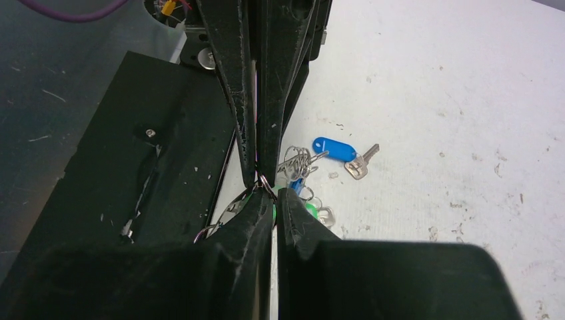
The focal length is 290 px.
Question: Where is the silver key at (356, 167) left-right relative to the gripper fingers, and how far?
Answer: Right 3.4 in.

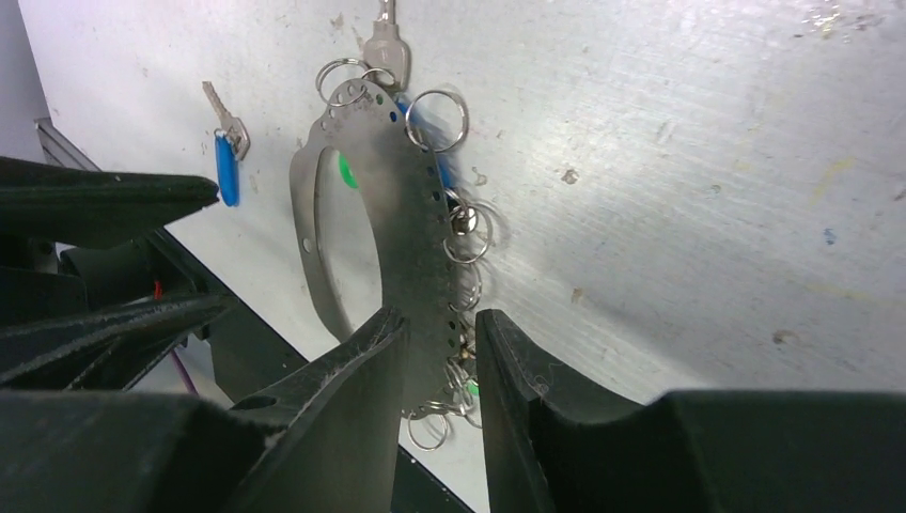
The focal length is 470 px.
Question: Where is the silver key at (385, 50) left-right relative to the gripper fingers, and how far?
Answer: Left 0.9 in.

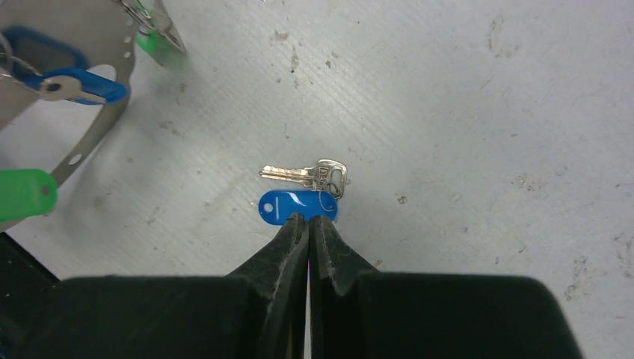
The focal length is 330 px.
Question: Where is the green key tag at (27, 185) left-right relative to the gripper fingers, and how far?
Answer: Left 4.9 in.

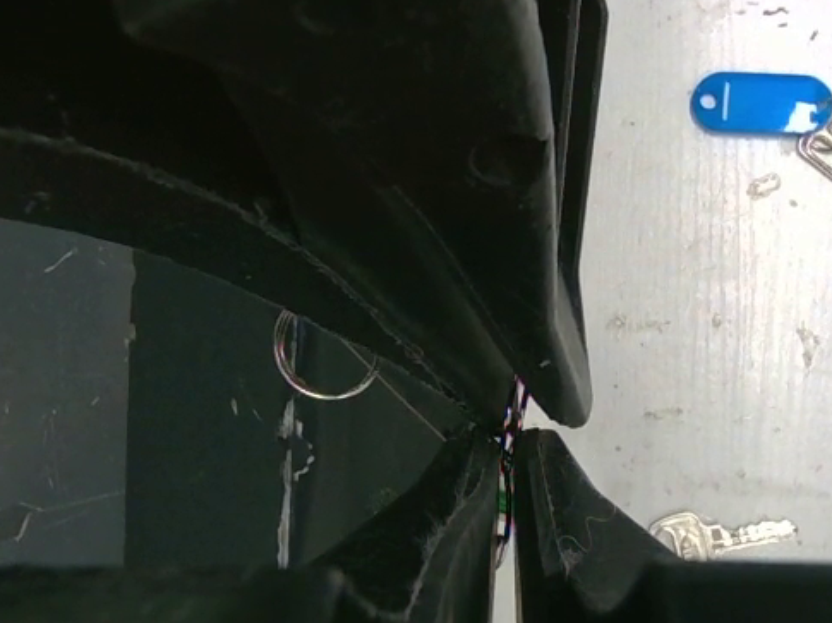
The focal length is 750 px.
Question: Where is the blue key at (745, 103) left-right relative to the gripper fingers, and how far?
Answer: Right 3.3 in.

